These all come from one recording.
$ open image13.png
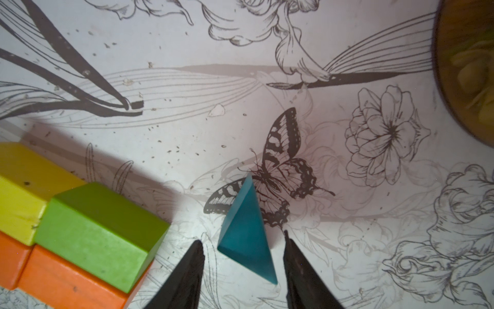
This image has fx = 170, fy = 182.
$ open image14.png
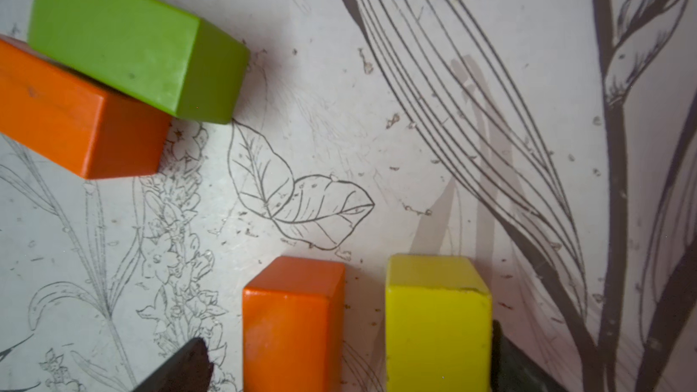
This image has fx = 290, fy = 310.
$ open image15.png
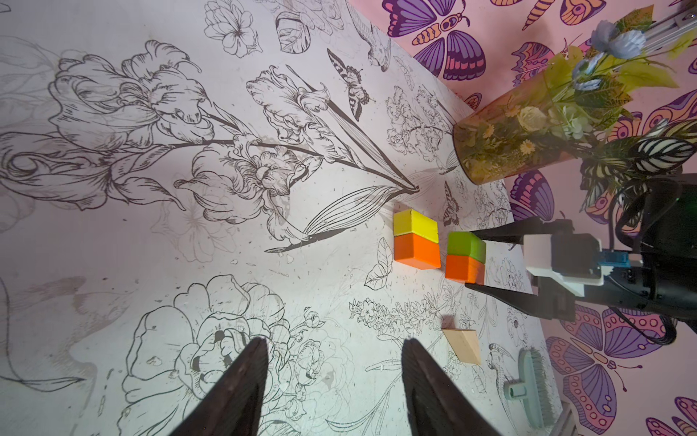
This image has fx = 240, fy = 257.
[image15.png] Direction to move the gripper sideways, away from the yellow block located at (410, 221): left.
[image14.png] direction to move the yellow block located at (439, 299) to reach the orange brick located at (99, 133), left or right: left
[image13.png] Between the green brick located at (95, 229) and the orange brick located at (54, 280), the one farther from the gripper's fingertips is the orange brick.
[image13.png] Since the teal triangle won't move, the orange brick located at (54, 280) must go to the right in the image to meet it.
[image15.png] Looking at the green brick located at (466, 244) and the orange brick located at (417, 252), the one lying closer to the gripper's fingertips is the orange brick.
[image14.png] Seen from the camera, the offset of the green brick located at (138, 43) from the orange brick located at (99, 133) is 18 mm right, 25 mm up and 7 mm back.
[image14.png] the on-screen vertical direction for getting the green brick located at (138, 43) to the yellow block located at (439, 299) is down
